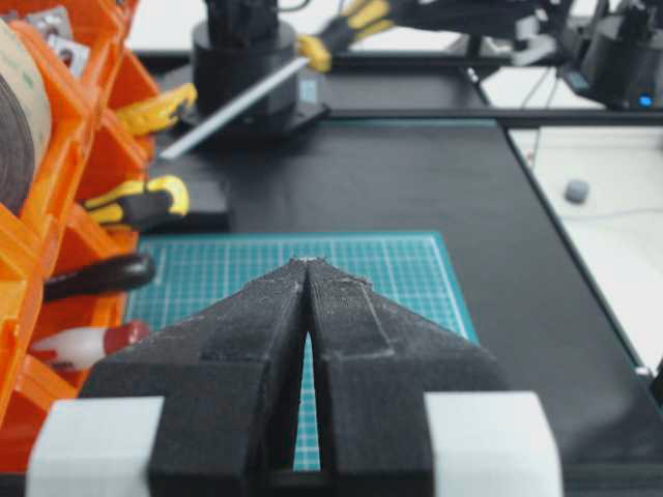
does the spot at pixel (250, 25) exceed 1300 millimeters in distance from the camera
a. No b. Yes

a. No

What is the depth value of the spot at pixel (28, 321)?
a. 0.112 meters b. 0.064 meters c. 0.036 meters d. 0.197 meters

d. 0.197 meters

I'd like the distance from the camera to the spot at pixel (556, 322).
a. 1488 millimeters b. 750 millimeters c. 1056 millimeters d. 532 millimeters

d. 532 millimeters

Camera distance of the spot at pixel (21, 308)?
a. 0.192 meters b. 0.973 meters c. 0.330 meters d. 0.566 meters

a. 0.192 meters

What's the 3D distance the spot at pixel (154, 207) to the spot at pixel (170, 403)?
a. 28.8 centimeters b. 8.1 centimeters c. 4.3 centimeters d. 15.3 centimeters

a. 28.8 centimeters

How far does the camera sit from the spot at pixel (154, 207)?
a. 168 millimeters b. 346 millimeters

b. 346 millimeters

